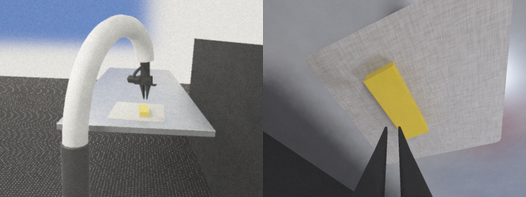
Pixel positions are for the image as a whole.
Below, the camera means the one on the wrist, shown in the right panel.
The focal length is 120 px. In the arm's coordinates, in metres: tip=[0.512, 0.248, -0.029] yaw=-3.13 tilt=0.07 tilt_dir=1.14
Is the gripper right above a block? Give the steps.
Block: at (396, 100)
Spot straight below the gripper: (393, 105)
Gap right in the image ~ 0.004 m
Gap up in the image ~ 0.008 m
Image right, in the arm's axes = (cos(yaw), sin(yaw)) = (cos(-3.13), sin(-3.13)) = (-1.000, -0.012)
Image up, in the arm's axes = (-sin(yaw), cos(yaw)) = (0.012, -1.000)
Move = gap right * image right + gap up * image up = 0.004 * (-1.000, -0.012) + 0.008 * (0.012, -1.000) = (-0.004, -0.008) m
Target = tip + move = (0.512, 0.248) + (-0.004, -0.008) = (0.508, 0.240) m
Length of the move = sqrt((-0.004)**2 + (-0.008)**2) = 0.009 m
Lined up (within 0.02 m)? 0.009 < 0.02, so yes
